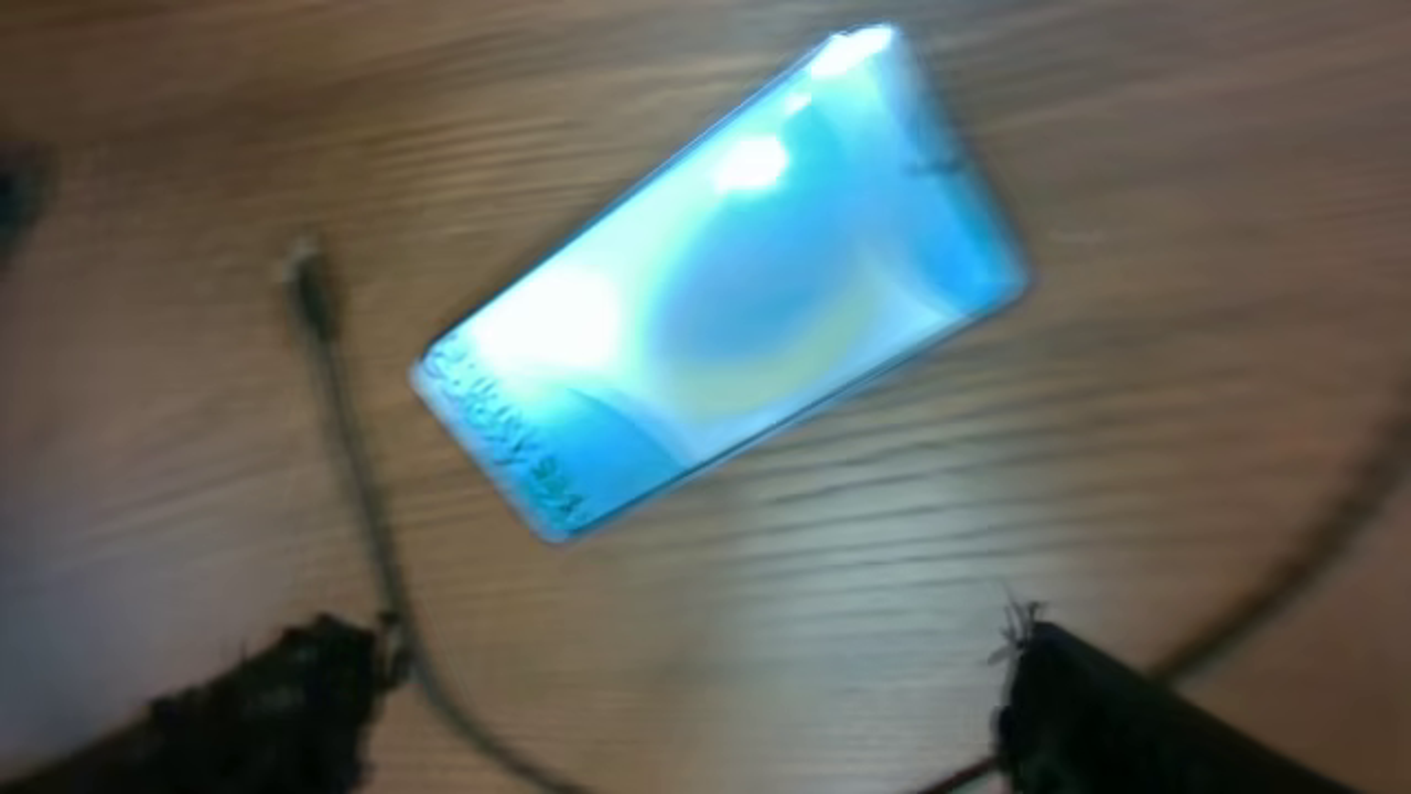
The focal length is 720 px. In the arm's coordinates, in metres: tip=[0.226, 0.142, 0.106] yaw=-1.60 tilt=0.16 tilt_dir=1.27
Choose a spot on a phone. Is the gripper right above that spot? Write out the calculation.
Phone: at (805, 250)
Spot straight below the gripper: (762, 374)
Gap right in the image ≈ 0.010 m
Gap up in the image ≈ 0.033 m
Image right, in the arm's axes = (cos(yaw), sin(yaw)) = (cos(-1.60), sin(-1.60)) = (-0.029, -1.000)
Image up, in the arm's axes = (-sin(yaw), cos(yaw)) = (1.000, -0.029)
Move = gap right * image right + gap up * image up = 0.010 * (-0.029, -1.000) + 0.033 * (1.000, -0.029) = (0.033, -0.011) m
New position = tip + move = (0.226, 0.142) + (0.033, -0.011) = (0.259, 0.131) m
Distance to move = sqrt(0.033^2 + (-0.011)^2) = 0.035 m
Lined up (within 0.02 m)? 0.035 >= 0.02, so no
